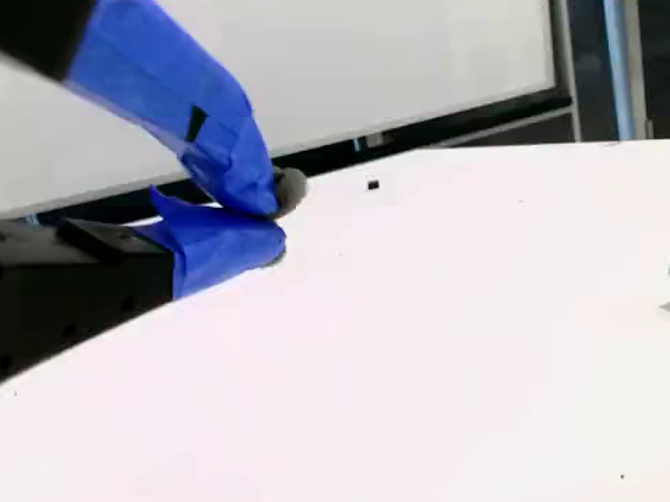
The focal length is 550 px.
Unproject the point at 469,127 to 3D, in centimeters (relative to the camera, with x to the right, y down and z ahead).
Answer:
(21.7, -19.9, 89.9)

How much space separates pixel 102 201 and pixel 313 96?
32.4cm

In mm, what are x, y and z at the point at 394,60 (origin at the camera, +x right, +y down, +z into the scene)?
(87, -281, 818)

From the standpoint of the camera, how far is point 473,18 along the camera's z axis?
0.85 m

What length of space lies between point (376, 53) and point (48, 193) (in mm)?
492

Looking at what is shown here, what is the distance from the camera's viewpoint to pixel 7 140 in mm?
661

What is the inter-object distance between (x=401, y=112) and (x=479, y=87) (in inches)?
5.65

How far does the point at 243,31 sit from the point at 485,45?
1.251ft

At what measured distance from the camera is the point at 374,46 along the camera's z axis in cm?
80.3

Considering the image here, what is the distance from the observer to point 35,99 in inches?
26.11

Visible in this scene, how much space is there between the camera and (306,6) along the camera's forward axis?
2.481 ft

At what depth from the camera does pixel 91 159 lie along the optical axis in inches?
27.50

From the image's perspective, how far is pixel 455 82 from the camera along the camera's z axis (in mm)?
864

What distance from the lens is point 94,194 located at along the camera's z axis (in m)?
0.71

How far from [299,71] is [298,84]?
0.056 feet

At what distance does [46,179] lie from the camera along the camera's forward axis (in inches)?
26.96

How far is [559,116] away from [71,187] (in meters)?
0.77

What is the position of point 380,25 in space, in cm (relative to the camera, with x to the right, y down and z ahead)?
(6.5, -32.6, 79.9)
